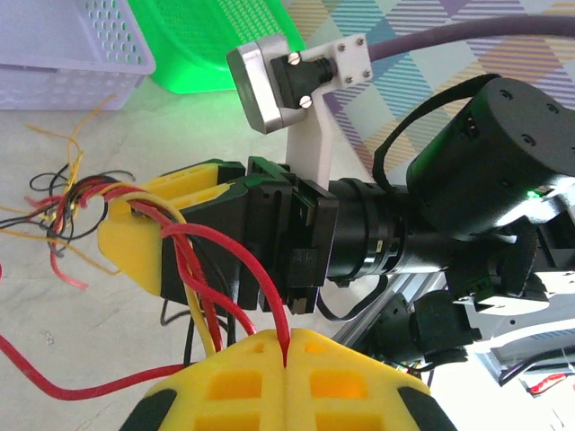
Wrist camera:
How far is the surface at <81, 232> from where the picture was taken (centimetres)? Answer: approximately 32.4 centimetres
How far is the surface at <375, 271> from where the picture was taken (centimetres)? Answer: approximately 19.5 centimetres
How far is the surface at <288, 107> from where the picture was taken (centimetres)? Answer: approximately 16.0 centimetres
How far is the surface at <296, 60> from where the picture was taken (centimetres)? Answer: approximately 15.3 centimetres
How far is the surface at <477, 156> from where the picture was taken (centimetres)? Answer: approximately 14.5 centimetres
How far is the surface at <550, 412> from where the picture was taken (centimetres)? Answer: approximately 75.2 centimetres
